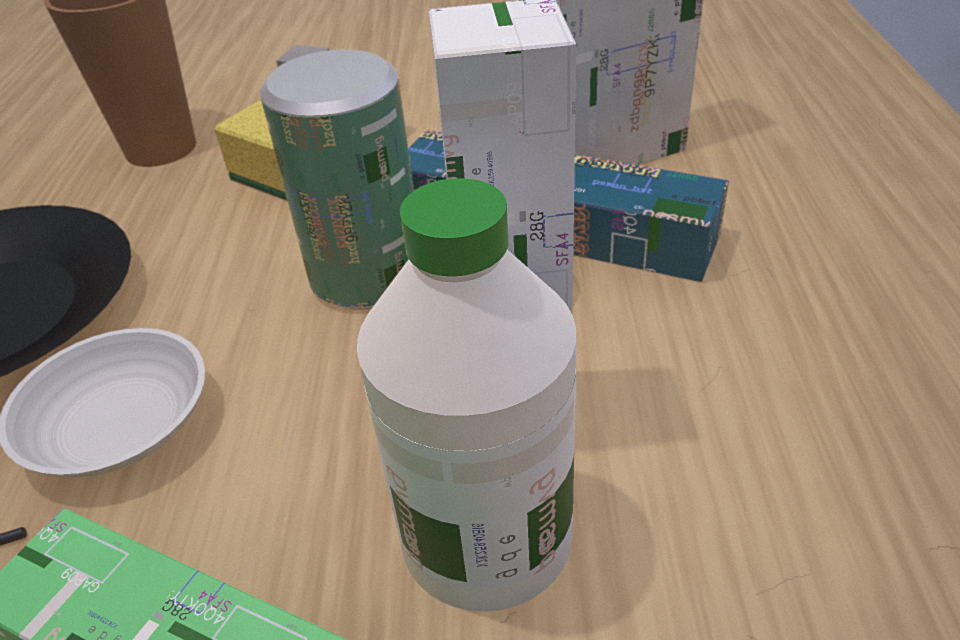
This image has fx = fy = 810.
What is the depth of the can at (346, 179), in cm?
40.2
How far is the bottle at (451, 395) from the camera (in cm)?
25.3
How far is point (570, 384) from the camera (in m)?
0.254
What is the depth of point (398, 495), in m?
0.277
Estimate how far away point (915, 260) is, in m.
0.443
